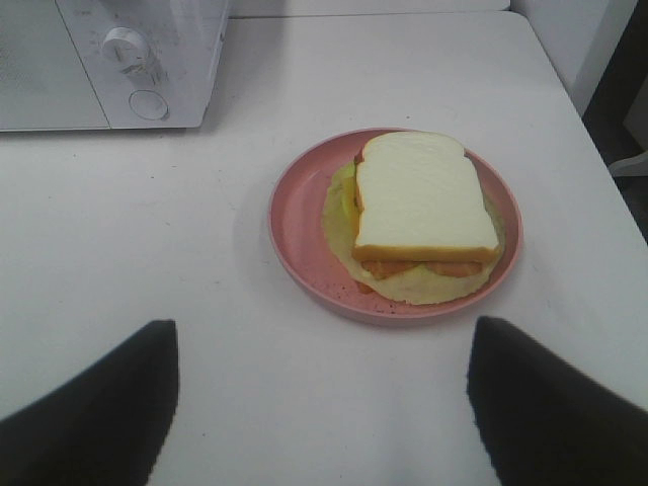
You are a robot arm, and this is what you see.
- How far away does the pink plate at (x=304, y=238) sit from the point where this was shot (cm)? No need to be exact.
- 44 cm
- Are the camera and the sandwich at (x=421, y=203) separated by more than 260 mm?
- Yes
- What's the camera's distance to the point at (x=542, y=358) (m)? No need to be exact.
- 0.10 m
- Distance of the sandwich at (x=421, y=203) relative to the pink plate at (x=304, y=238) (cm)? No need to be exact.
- 11 cm
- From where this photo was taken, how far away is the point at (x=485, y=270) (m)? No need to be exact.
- 0.39 m
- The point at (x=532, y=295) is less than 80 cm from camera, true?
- Yes
